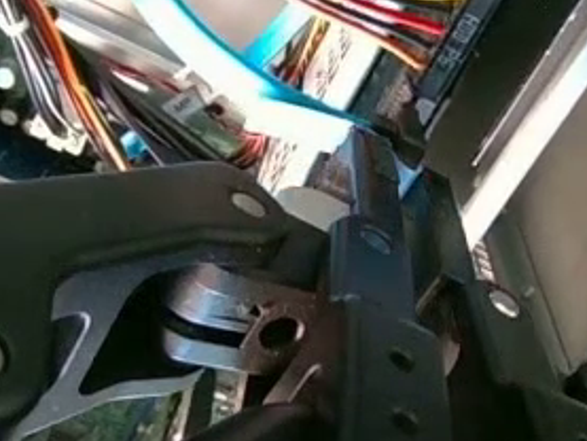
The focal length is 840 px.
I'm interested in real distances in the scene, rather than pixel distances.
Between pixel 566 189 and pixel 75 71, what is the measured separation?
0.541 feet

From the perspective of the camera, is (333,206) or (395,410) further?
(333,206)

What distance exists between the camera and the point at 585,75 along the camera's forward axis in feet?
0.533

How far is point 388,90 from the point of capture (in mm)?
174

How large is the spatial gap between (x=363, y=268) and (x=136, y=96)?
17.5cm

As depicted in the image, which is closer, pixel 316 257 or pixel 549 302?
pixel 316 257

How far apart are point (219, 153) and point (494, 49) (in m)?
0.126

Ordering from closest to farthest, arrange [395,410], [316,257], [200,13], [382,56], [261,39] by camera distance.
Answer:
[395,410] < [316,257] < [382,56] < [261,39] < [200,13]

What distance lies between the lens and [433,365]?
9.3 cm

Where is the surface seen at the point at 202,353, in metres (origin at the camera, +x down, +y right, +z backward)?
(0.017, -0.012, -0.109)

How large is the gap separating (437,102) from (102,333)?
0.088 meters

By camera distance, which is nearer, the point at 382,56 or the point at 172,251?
the point at 172,251

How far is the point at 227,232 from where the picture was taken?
107 millimetres

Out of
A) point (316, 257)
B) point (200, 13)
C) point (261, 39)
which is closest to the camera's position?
point (316, 257)

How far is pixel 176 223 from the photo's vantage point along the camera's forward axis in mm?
102

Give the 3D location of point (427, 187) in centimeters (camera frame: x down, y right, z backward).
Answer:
(-0.6, 2.4, -15.0)

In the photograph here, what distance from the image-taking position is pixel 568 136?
0.978 ft

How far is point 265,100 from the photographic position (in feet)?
0.530

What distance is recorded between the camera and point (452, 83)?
0.162 meters

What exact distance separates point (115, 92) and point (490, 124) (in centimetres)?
13.5

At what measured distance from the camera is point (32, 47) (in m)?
0.252

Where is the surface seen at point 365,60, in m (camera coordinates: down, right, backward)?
(-0.033, 0.015, -0.172)

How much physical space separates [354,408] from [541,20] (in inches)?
4.16
